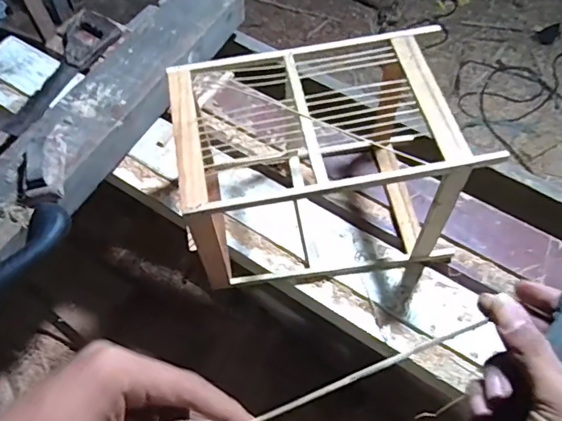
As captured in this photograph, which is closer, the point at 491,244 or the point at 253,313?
the point at 491,244

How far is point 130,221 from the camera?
54.69 inches

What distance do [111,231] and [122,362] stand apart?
3.883 feet

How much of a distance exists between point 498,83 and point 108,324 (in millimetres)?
1500

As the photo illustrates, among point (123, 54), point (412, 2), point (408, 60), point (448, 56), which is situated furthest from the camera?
point (412, 2)

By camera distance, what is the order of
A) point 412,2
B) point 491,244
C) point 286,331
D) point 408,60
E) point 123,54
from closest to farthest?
point 408,60
point 491,244
point 123,54
point 286,331
point 412,2

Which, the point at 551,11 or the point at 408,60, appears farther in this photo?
the point at 551,11

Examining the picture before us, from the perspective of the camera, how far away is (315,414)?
0.931m

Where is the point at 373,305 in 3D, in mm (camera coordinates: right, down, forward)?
(127, 131, 692)

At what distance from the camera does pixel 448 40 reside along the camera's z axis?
1928 mm

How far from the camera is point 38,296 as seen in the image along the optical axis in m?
1.080

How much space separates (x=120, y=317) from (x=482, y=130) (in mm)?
1233

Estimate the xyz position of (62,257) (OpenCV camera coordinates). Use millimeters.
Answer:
(-480, 104, 1108)

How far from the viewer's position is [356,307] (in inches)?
27.42

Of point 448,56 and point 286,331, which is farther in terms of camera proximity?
point 448,56

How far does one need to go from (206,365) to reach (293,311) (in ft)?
0.746

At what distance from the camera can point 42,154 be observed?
0.685m

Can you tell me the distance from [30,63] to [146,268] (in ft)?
1.702

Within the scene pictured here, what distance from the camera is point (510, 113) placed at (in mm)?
1698

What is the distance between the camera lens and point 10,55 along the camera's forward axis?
38.51 inches

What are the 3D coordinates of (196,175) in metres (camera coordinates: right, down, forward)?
(-0.090, -0.037, 0.537)

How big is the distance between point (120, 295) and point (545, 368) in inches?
39.14

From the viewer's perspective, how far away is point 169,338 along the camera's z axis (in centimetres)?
112.1
